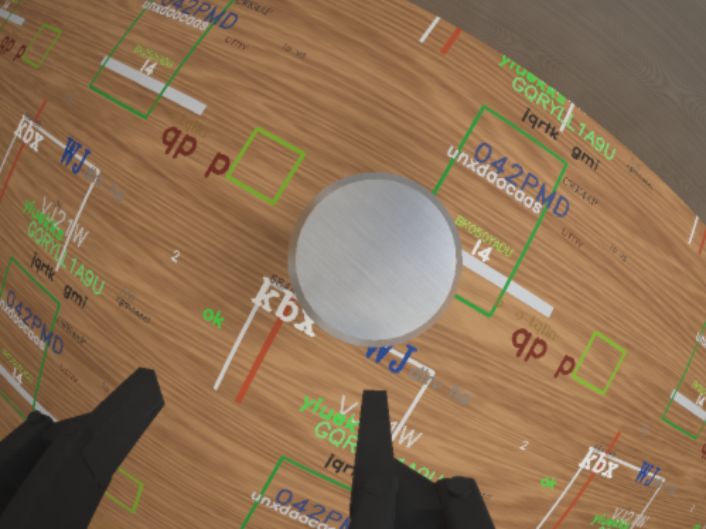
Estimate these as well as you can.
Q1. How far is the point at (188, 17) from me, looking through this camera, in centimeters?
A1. 26.5

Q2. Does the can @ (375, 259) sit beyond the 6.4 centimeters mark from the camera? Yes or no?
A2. Yes

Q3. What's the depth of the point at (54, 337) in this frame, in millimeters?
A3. 265

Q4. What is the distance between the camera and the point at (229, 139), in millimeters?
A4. 265

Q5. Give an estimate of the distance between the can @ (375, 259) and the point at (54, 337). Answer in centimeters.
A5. 30.0

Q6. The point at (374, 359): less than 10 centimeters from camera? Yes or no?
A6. No

